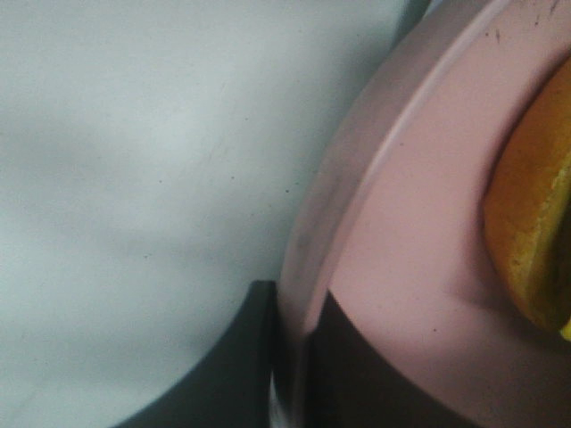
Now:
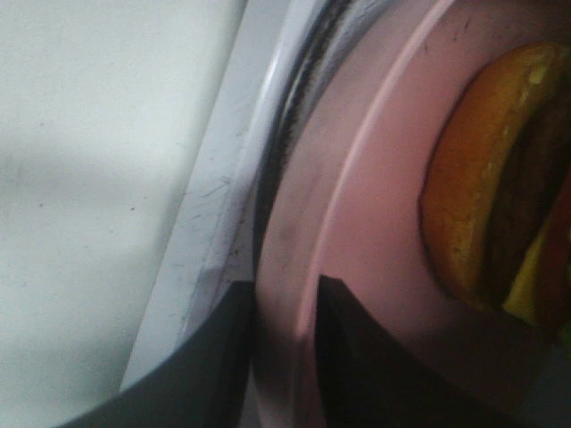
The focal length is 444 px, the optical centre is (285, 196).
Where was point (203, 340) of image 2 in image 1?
on the gripper
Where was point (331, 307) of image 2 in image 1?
on the gripper
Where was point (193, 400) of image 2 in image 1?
on the gripper
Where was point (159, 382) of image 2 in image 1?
on the gripper
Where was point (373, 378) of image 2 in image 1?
on the gripper
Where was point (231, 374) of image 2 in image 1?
on the gripper
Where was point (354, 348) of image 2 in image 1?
on the gripper
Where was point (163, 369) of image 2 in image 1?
on the gripper
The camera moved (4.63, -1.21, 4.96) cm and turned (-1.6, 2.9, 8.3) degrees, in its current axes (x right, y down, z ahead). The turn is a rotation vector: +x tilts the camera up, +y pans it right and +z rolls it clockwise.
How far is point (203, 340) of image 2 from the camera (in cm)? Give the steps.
In image 1: it moves with the camera, so can't triangulate
Estimated depth ≈ 8.5 cm
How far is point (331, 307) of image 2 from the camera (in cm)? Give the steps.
In image 1: it moves with the camera, so can't triangulate
Estimated depth ≈ 9.9 cm
